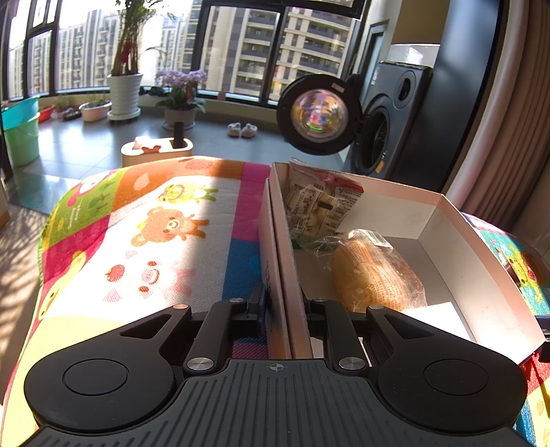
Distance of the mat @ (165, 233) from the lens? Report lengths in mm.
209mm
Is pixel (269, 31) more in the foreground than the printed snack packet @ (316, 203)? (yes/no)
no
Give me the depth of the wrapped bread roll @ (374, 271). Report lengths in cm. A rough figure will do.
17cm
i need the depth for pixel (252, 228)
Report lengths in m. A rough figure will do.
0.24m
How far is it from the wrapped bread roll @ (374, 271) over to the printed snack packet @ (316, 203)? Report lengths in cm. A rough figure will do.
7cm
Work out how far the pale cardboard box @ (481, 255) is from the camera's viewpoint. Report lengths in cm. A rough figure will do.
19cm
